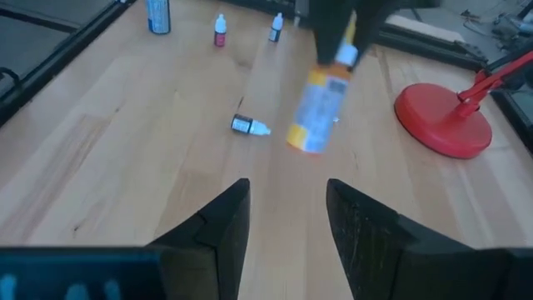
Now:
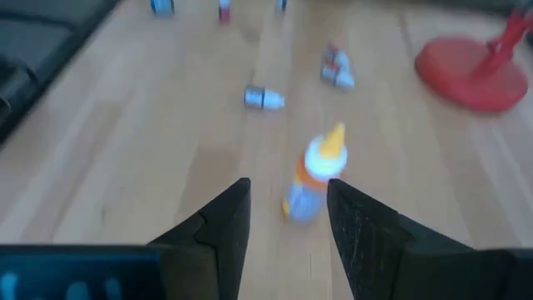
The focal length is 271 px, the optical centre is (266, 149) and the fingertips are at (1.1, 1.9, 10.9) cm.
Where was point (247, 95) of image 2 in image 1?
[235, 122]
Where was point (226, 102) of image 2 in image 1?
[213, 127]
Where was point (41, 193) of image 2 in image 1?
[11, 204]
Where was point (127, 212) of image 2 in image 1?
[104, 228]
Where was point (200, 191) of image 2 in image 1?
[180, 212]
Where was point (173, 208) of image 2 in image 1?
[152, 227]
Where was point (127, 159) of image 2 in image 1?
[108, 174]
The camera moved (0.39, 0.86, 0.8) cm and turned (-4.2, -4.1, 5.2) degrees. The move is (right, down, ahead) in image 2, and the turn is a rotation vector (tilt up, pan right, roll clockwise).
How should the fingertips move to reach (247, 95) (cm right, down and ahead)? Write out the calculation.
Match in image 1: (235, 122)
Lens distortion: small
Corrected for the turn = (235, 122) rotated by (4.2, 4.1, -5.2) degrees = (251, 104)
Parallax in y = 104 - 95 = 9 px, too small to triangulate
Estimated depth: about 31.6 cm
Right of the camera = (x - centre x) * depth / focal length = (247 - 266) * 31.6 / 271 = -2.2 cm
Down from the camera = (y - centre y) * depth / focal length = (95 - 149) * 31.6 / 271 = -6.3 cm
From the fingertips = (right, down, depth) - fingertips = (-2.2, -6.3, 31.6) - (1.1, 1.9, 10.9) = (-3.3, -8.2, 20.7) cm
Between the fingers? no
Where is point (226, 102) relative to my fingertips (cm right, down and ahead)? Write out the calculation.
Match in image 1: (213, 127)
Lens distortion: small
Corrected for the turn = (213, 127) rotated by (4.2, 4.1, -5.2) degrees = (230, 111)
Parallax in y = 111 - 102 = 9 px, too small to triangulate
Estimated depth: about 32.6 cm
Right of the camera = (x - centre x) * depth / focal length = (226 - 266) * 32.6 / 271 = -4.8 cm
Down from the camera = (y - centre y) * depth / focal length = (102 - 149) * 32.6 / 271 = -5.7 cm
From the fingertips = (right, down, depth) - fingertips = (-4.8, -5.7, 32.6) - (1.1, 1.9, 10.9) = (-5.9, -7.6, 21.7) cm
Between the fingers? no
